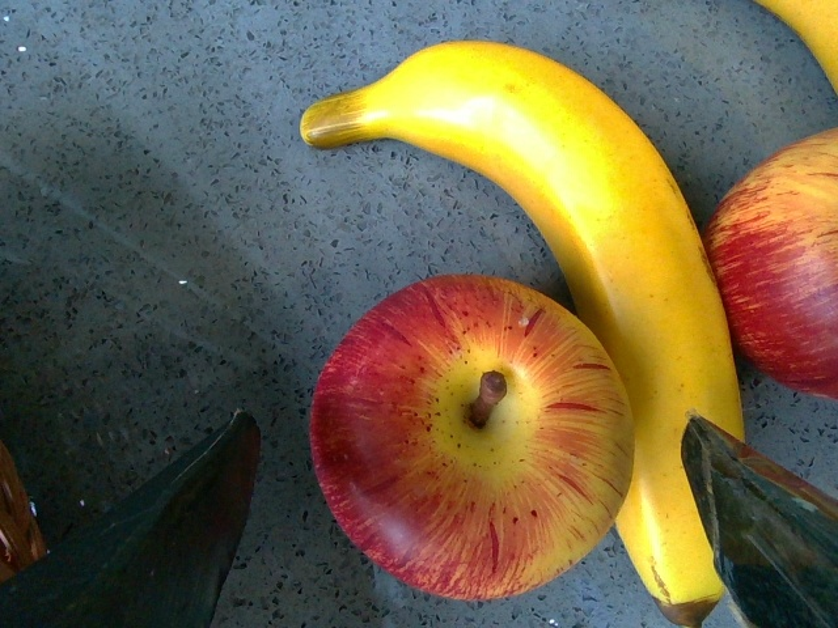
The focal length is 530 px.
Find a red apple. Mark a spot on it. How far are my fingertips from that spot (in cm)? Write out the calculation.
Where the fingertips would meet: at (463, 432), depth ≈ 10.2 cm
Red apple: at (473, 431), depth ≈ 10.9 cm
Ahead = object depth - fingertip depth = 10.9 - 10.2 = 0.7 cm
Right of the fingertips ≈ 0.3 cm
Down from the fingertips ≈ 0.1 cm
Total distance = √(ahead² + right² + down²) = √(0.7² + 0.3² + 0.1²) = 0.8 cm
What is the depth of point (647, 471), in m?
0.134
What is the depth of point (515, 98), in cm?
14.9
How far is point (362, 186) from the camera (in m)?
0.183
